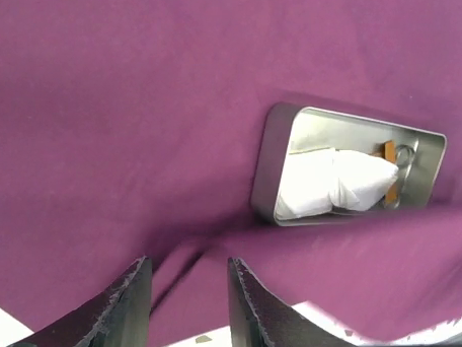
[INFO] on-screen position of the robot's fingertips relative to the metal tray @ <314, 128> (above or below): below
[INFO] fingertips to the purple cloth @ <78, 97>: 5 inches
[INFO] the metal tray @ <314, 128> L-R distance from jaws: right by 4 inches
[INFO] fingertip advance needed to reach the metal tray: 7 inches
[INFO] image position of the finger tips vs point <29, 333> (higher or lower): higher
